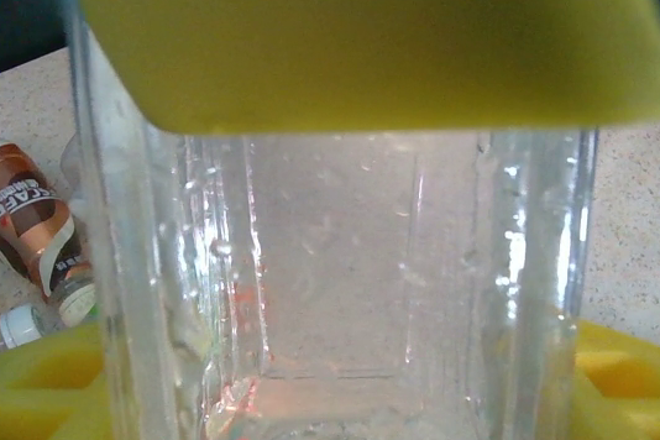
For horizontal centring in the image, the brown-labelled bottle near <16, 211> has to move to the right.
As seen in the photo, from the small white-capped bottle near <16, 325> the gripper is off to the right.
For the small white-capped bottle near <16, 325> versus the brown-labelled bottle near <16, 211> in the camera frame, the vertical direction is down.
